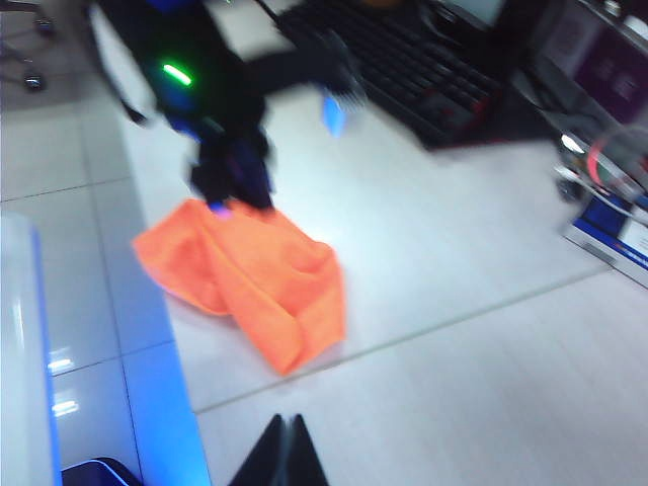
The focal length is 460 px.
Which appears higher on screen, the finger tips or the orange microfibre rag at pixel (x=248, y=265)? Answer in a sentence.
The orange microfibre rag at pixel (x=248, y=265) is higher in the photo.
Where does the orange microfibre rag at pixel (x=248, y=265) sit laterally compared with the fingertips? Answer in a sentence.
The left-right offset of the orange microfibre rag at pixel (x=248, y=265) with respect to the end effector is 76mm left.
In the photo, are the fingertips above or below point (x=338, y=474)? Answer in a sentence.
The fingertips appear above point (x=338, y=474) in the photo.
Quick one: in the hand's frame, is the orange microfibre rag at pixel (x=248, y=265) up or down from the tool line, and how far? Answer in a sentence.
The gripper's vertical error to the orange microfibre rag at pixel (x=248, y=265), expressed in its own frame, is 169mm down.
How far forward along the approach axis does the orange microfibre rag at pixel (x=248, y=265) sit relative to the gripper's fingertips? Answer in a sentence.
The orange microfibre rag at pixel (x=248, y=265) lies ahead of the gripper tips, along the gripper axis, by 301mm.
